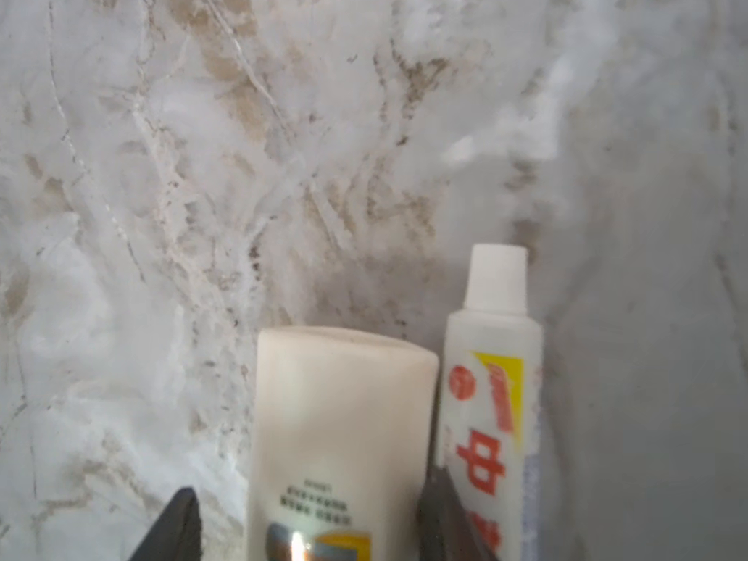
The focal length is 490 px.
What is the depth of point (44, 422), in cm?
14.8
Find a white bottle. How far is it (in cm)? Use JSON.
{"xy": [304, 487], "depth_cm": 8.3}
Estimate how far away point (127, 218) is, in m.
0.147
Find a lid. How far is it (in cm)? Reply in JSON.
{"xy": [497, 294], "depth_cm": 10.6}
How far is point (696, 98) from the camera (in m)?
0.102
